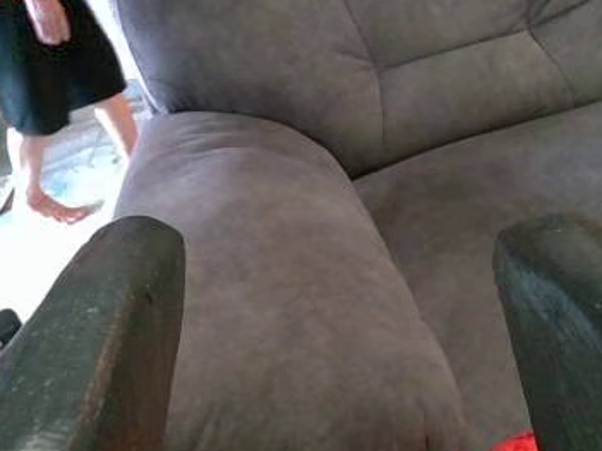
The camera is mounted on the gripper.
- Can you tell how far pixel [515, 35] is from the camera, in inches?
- roughly 37.0 in
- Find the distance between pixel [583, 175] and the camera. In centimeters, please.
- roughly 78.8 cm
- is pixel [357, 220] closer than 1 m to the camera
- yes
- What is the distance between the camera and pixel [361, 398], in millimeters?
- roughly 472 mm
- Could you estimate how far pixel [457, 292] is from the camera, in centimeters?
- roughly 67.3 cm
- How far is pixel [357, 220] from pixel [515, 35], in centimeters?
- roughly 40.3 cm
